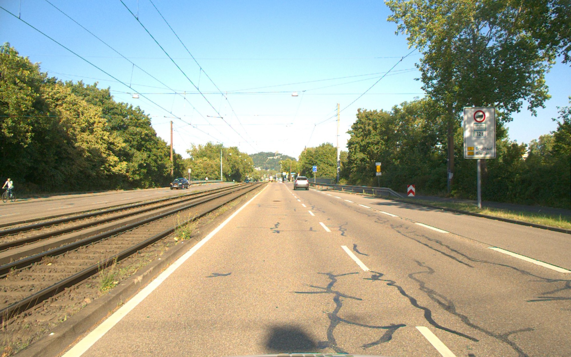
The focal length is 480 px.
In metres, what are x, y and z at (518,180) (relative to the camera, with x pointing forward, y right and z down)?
(28.11, 13.36, 0.26)

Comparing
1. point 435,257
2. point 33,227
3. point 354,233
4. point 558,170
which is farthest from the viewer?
point 558,170

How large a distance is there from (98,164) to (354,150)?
32.6 meters

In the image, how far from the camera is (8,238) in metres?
13.2

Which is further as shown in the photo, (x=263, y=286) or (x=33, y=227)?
(x=33, y=227)

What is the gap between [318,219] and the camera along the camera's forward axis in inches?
706

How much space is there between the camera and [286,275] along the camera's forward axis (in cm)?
758

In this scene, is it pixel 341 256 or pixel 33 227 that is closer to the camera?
pixel 341 256

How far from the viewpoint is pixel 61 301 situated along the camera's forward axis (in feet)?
20.0

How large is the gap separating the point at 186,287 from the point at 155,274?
0.88 m

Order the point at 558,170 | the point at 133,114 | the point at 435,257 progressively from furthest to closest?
the point at 133,114 > the point at 558,170 > the point at 435,257

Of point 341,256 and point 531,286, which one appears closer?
point 531,286

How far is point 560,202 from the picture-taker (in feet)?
80.3

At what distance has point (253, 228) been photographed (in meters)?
14.7

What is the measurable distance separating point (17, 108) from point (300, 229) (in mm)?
31774

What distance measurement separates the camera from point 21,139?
1513 inches

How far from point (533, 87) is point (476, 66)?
181 inches

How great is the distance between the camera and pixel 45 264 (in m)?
8.99

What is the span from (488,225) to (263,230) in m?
7.59

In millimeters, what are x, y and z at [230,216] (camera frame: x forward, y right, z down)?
(18678, -2323, 1522)

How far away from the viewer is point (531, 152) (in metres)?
35.7

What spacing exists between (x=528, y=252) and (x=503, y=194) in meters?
20.6

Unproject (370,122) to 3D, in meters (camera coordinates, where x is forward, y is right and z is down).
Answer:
(64.85, 10.84, -6.88)
